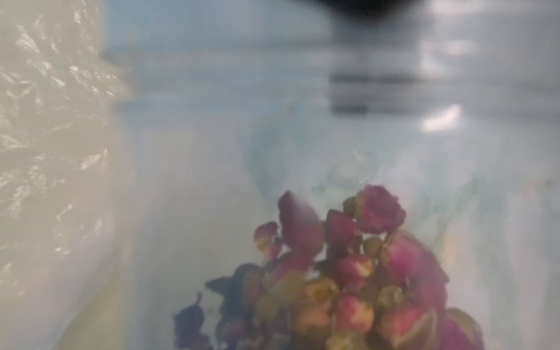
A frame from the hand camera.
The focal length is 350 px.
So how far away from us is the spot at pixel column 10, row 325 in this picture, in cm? It's 11.5 cm away.
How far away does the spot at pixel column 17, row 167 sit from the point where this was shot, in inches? Roughly 4.4 in.
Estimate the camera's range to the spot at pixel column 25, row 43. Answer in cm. The depth is 11.1 cm.
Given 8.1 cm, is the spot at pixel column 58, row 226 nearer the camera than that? Nope
